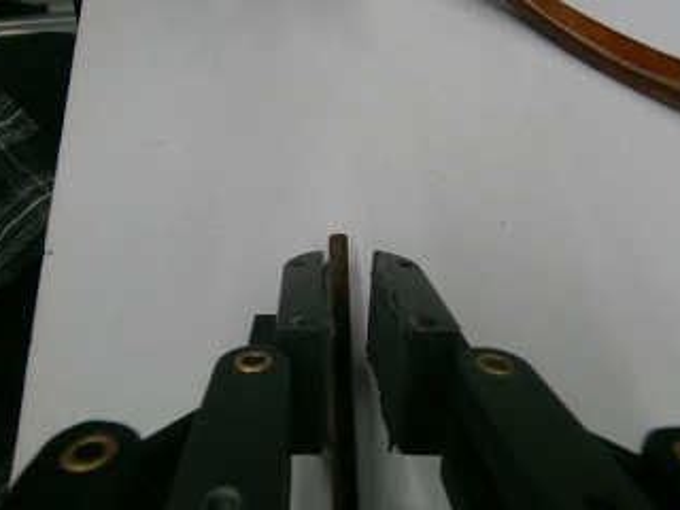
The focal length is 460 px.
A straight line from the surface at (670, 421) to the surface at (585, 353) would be 22 mm long.
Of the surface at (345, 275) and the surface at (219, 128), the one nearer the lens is the surface at (345, 275).
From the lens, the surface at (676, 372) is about 119 mm away.
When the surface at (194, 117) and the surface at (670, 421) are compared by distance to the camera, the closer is the surface at (670, 421).
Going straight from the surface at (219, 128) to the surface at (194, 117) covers 10 mm.
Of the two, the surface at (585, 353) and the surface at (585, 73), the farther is the surface at (585, 73).
